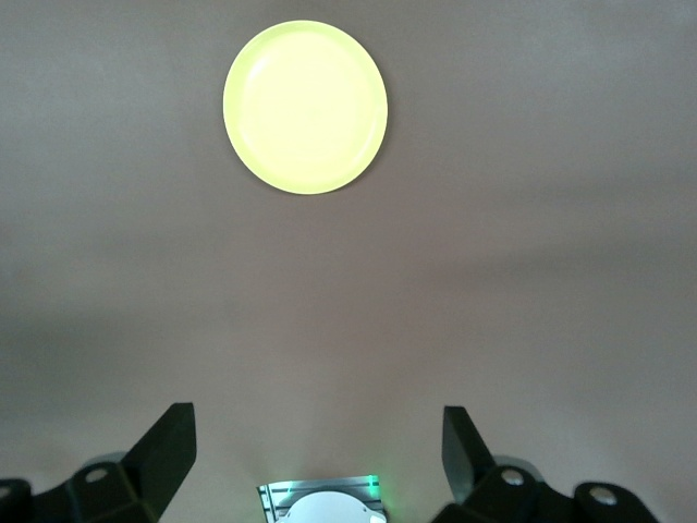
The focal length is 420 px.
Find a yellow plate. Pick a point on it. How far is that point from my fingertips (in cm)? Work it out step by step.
Where the fingertips would meet: at (323, 416), depth ≈ 16.4 cm
Yellow plate: at (303, 95), depth ≈ 47.7 cm
Forward = object depth - fingertip depth = 47.7 - 16.4 = 31.3 cm
Right of the fingertips ≈ -4.4 cm
Down from the fingertips ≈ -25.0 cm
Straight-line distance = √(forward² + right² + down²) = √(31.3² + (-4.4)² + (-25.0)²) = 40.3 cm
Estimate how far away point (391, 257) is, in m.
0.541
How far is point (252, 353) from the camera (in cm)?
58.7
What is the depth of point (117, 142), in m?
0.499
